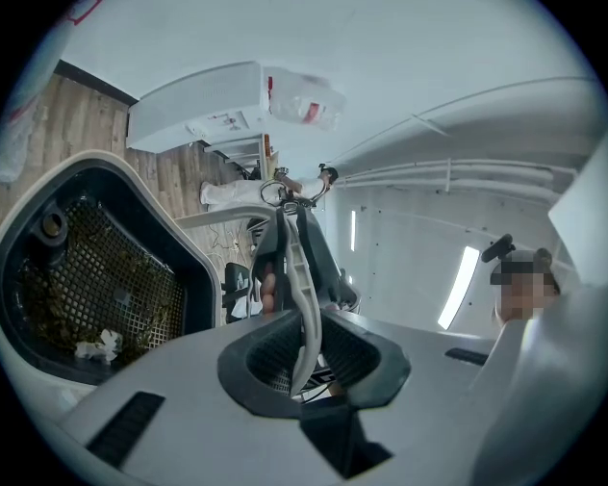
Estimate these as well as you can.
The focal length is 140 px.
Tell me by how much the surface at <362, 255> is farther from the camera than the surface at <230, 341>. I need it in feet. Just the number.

14.6

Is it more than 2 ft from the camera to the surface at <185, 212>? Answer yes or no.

yes

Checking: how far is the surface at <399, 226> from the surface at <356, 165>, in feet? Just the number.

5.7

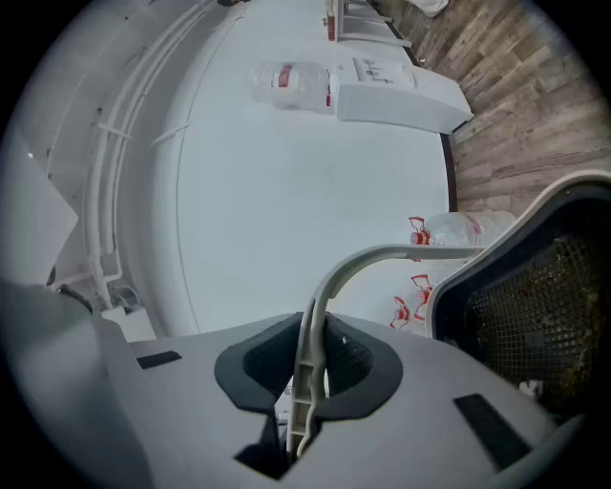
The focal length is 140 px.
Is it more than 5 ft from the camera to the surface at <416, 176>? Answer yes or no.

no

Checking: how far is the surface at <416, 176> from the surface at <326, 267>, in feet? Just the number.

2.6

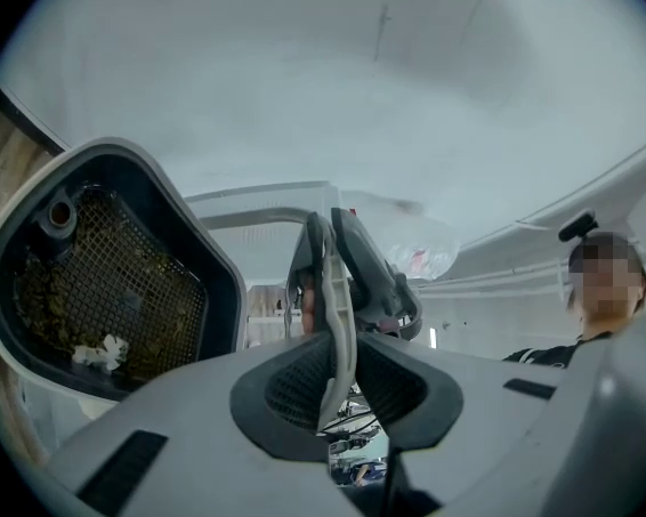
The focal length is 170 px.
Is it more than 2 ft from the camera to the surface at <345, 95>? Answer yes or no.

no

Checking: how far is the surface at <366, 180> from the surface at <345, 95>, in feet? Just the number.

0.9

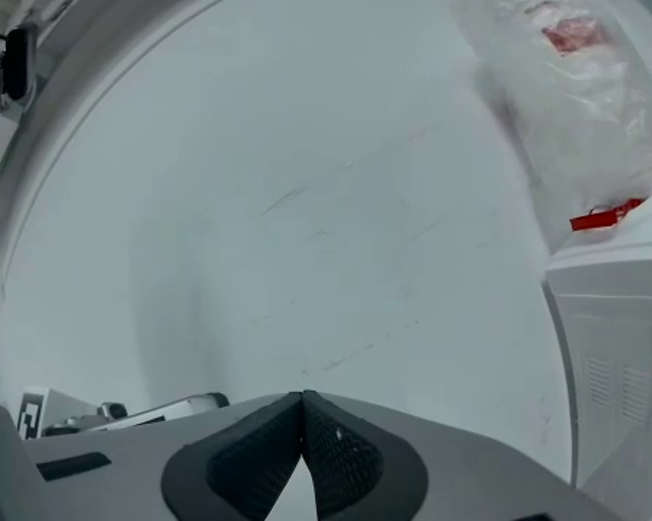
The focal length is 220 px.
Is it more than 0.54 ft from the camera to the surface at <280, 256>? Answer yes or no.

yes

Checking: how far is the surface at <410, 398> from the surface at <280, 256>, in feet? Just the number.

1.1

